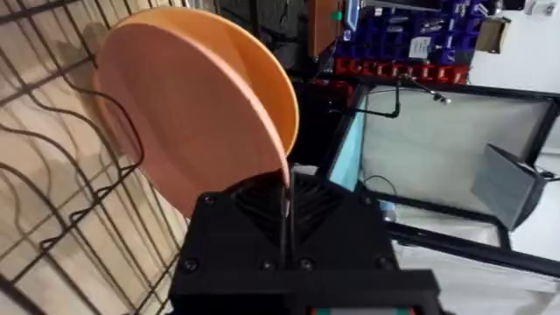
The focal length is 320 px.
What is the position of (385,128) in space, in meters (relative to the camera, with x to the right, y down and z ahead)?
(0.835, -0.204, 2.631)

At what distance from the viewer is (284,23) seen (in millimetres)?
2953

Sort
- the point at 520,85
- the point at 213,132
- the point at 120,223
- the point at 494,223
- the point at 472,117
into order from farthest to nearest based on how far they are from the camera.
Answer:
1. the point at 520,85
2. the point at 494,223
3. the point at 472,117
4. the point at 120,223
5. the point at 213,132

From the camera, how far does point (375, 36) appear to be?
3594 millimetres

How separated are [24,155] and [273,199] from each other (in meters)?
0.20

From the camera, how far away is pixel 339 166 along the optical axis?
1.77m

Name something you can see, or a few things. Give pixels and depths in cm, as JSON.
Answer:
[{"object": "pinkish plate", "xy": [193, 115], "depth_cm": 21.2}, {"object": "rack", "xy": [52, 220], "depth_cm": 26.3}]

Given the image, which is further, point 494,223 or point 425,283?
point 494,223

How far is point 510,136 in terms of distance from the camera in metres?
2.20

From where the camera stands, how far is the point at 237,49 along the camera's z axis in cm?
25.0

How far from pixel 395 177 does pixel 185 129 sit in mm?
2766

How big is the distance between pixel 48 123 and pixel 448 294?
1339 millimetres

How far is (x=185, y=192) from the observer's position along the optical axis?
0.26 m

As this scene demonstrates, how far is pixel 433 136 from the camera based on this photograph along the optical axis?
8.099 ft

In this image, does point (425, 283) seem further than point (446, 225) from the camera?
No

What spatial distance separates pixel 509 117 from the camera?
2.16 m

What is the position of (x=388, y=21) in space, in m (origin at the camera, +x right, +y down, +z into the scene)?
(1.137, -1.426, 3.461)

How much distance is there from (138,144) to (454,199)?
280.8cm
